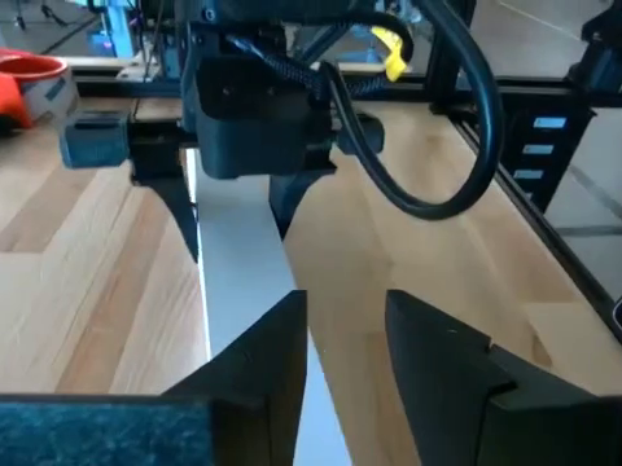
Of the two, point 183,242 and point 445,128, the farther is point 445,128.
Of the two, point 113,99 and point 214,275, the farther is point 113,99.
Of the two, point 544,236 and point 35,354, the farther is point 544,236.
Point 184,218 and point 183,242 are 0.085 meters apart.
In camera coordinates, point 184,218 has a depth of 0.257 meters.
